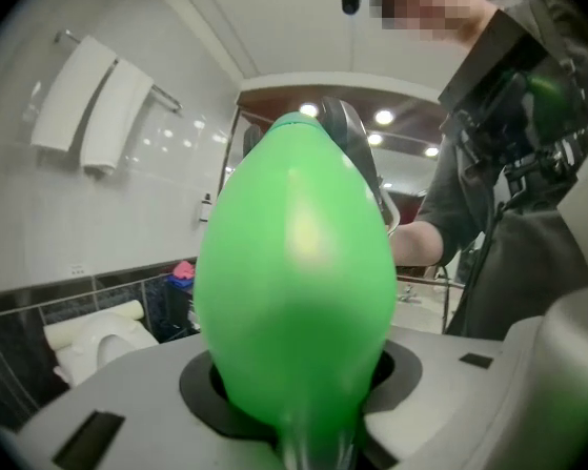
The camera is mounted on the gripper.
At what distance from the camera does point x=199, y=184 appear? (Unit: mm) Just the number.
829
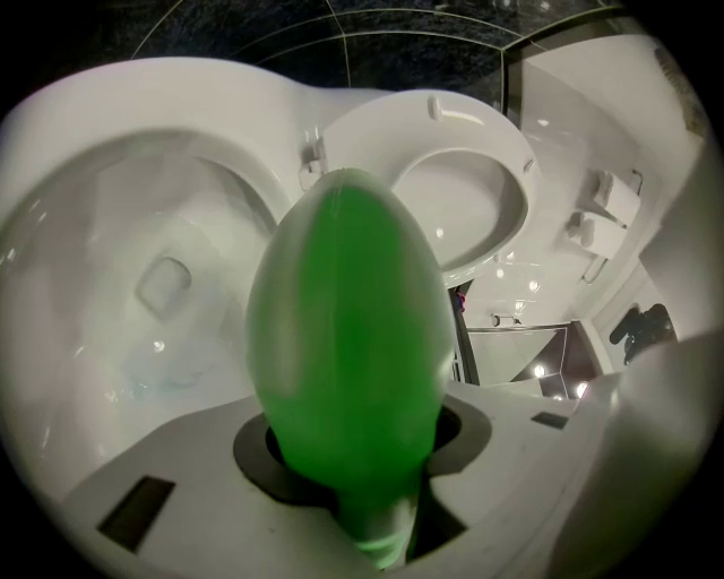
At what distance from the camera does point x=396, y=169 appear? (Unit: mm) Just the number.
168
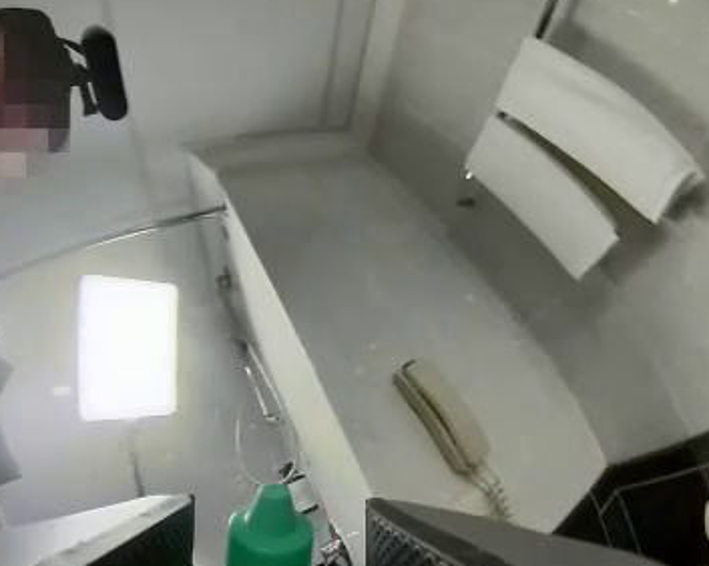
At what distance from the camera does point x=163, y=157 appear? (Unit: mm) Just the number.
807
